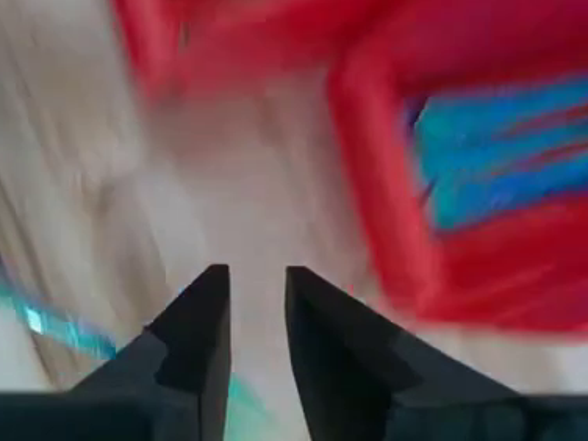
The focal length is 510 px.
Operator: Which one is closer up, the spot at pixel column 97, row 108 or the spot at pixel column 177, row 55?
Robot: spot at pixel column 177, row 55
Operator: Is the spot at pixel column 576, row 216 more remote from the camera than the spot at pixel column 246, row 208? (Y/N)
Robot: Y
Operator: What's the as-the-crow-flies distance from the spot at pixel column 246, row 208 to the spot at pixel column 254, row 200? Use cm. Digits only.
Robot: 0.5
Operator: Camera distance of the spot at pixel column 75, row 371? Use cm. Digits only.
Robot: 19.4
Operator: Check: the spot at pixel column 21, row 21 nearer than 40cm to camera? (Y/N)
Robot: Y
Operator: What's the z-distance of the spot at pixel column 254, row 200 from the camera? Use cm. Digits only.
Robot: 22.2
